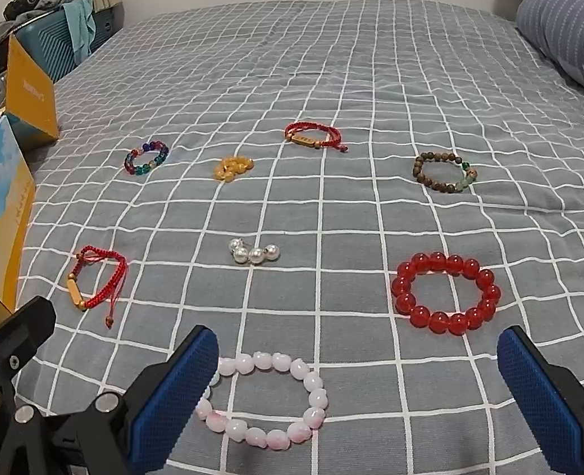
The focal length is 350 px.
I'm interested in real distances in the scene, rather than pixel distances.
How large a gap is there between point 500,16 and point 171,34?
1.14 m

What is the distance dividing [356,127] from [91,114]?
1.762 feet

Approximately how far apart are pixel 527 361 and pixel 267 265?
201 mm

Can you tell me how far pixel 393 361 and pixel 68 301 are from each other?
0.27 metres

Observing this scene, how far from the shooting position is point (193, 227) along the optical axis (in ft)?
0.97

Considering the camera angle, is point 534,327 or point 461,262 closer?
point 534,327

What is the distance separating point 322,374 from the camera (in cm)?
19.5

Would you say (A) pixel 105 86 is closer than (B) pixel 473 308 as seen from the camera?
No

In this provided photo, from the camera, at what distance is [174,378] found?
0.281ft

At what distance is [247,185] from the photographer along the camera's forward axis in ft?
1.08

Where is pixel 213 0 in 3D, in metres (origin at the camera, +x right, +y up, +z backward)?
(-0.344, 0.874, -1.060)

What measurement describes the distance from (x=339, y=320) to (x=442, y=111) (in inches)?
14.71

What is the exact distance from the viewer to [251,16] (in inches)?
37.06

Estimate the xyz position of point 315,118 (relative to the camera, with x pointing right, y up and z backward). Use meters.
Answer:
(0.028, 0.158, -0.441)

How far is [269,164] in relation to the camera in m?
0.36

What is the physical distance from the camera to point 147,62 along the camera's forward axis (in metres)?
0.82

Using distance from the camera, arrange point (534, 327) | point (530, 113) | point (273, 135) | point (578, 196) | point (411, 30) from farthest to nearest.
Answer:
1. point (411, 30)
2. point (530, 113)
3. point (273, 135)
4. point (578, 196)
5. point (534, 327)

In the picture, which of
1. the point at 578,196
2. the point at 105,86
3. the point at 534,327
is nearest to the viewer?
the point at 534,327

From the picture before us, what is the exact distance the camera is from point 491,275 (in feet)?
0.73

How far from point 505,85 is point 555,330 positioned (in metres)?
0.56

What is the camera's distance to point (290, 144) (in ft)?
1.27

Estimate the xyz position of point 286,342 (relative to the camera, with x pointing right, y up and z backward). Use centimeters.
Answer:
(-0.5, -6.6, -21.3)

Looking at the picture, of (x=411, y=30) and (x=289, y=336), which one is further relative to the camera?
(x=411, y=30)
